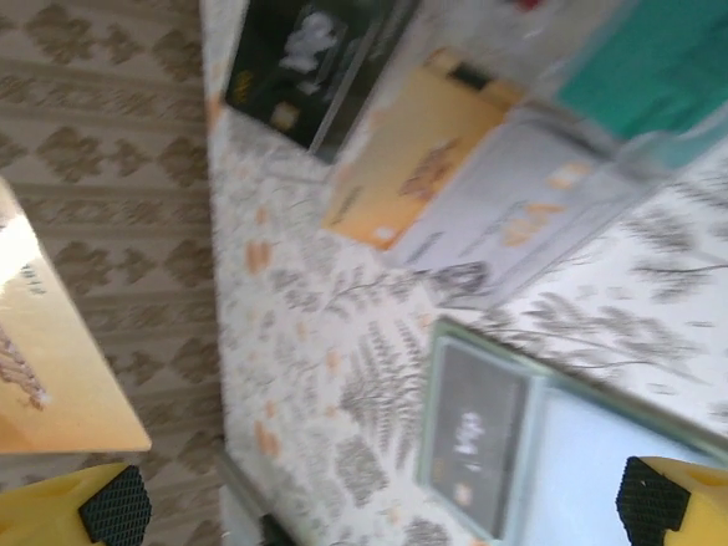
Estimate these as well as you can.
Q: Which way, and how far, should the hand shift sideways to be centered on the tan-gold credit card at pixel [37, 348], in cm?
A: Left 8.5 cm
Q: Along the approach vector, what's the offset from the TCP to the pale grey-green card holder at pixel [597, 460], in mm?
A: ~71 mm
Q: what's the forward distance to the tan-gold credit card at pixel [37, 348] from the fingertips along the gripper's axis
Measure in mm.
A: ~34 mm
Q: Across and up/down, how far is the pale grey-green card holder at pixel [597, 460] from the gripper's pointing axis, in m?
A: Right 0.084 m / down 0.063 m
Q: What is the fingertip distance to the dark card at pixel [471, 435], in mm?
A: ~162 mm
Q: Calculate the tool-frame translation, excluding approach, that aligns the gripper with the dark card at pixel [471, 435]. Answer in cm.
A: Right 4.7 cm / down 9.5 cm
